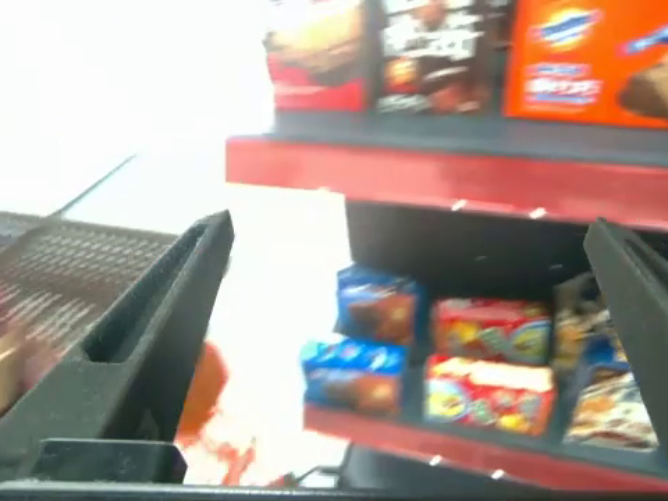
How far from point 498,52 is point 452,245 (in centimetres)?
32.8

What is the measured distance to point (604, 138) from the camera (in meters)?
0.348

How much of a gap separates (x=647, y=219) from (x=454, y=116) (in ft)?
0.578

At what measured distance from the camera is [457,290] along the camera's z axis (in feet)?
2.207

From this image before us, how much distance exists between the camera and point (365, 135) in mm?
373

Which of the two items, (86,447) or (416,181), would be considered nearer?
(86,447)

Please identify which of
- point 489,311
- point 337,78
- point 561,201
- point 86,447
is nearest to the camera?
point 86,447

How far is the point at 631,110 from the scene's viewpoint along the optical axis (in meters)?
0.348

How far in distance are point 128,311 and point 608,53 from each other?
380mm

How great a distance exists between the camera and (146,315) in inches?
3.73

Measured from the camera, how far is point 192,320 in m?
0.104

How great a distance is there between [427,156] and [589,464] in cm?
42.8

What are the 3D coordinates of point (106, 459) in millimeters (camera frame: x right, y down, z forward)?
(-31, 29, 65)

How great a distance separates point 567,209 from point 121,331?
0.331 meters

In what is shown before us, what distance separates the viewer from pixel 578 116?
14.35 inches

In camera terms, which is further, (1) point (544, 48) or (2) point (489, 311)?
(2) point (489, 311)

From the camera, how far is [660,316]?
85mm

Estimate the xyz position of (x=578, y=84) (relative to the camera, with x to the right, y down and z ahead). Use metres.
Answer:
(0.196, -0.134, 0.349)

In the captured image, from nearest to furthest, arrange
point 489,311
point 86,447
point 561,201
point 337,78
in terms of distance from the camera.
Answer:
1. point 86,447
2. point 561,201
3. point 337,78
4. point 489,311

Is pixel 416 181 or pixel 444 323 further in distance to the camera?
pixel 444 323

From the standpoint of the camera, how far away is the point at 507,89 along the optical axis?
37.2cm

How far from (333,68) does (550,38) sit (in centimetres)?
17.9

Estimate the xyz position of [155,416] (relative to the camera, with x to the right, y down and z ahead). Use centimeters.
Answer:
(-3.3, 3.1, 8.6)
